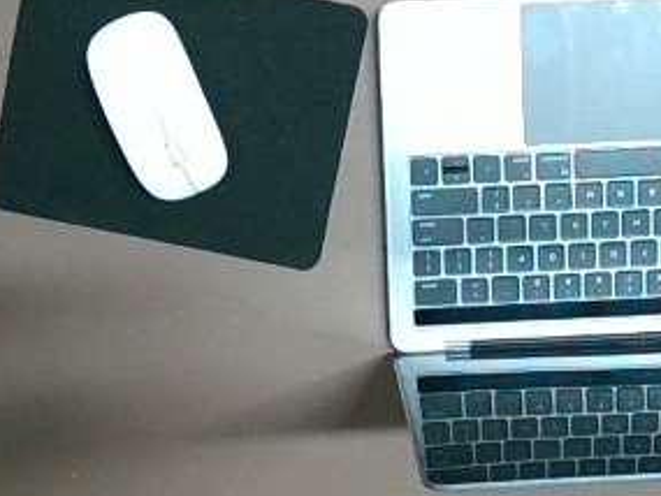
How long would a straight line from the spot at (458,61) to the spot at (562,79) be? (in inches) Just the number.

2.5

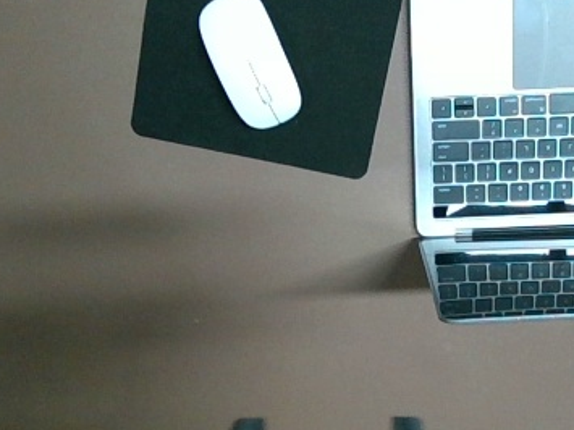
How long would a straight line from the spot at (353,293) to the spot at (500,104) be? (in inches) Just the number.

8.2

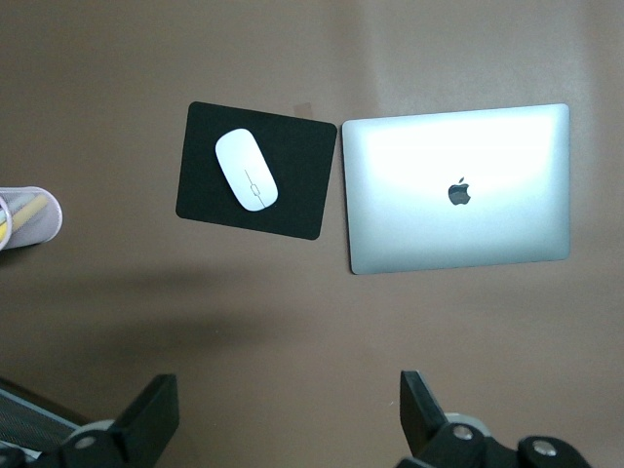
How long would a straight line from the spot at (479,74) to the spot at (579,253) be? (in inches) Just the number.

11.3

